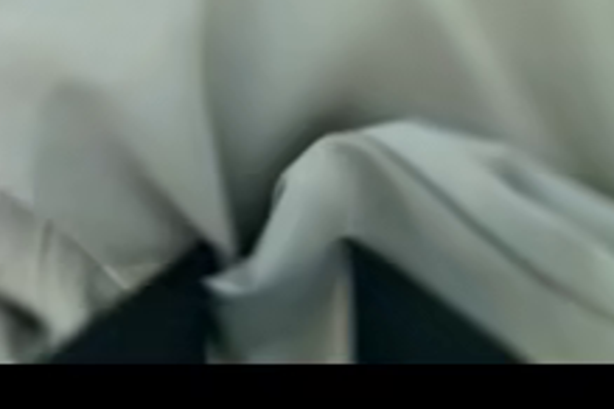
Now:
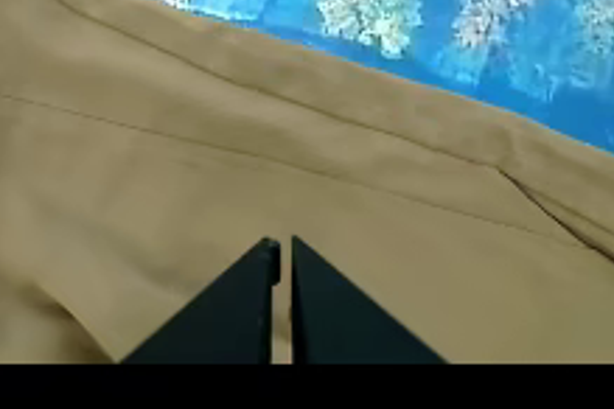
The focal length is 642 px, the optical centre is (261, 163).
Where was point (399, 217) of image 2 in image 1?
out of view
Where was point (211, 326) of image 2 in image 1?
on the gripper
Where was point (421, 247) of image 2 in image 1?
out of view
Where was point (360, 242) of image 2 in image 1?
out of view
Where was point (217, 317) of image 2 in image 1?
on the gripper
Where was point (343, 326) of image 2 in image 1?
on the gripper
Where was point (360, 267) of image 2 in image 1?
out of view
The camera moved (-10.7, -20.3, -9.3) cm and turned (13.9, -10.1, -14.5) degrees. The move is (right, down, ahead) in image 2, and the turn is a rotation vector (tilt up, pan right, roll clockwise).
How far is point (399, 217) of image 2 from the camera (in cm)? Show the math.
Same point in image 1: out of view, so can't triangulate
Depth by eye ≈ 30.4 cm
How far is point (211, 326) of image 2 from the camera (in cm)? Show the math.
Same point in image 1: it moves with the camera, so can't triangulate
Depth by eye ≈ 13.6 cm
